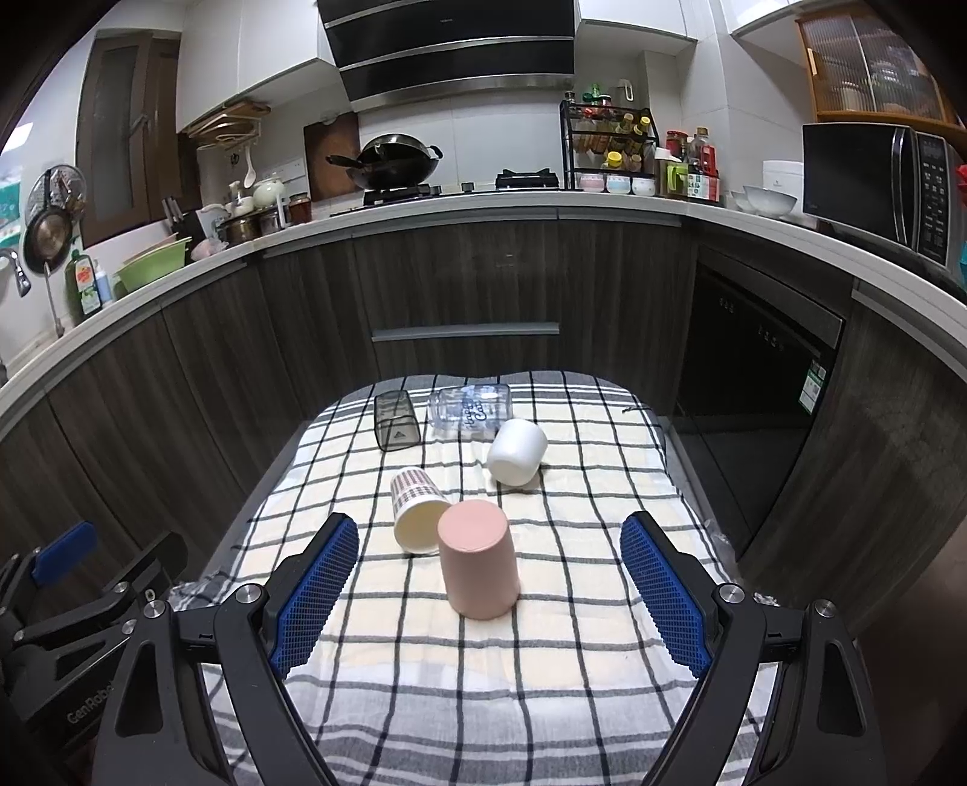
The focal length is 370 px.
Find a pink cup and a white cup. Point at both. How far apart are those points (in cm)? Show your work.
Pink cup: pixel (478, 560), depth ≈ 27.5 cm
White cup: pixel (518, 448), depth ≈ 44.5 cm
Difference in the image plane ≈ 8.6 cm
Depth difference = 44.5 - 27.5 = 17.0 cm
Straight-line distance = √(difference in the image plane² + depth difference²) = √(8.6² + 17.0²) = 19.1 cm
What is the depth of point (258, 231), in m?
1.304
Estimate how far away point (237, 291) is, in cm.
92.4
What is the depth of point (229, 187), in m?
1.094
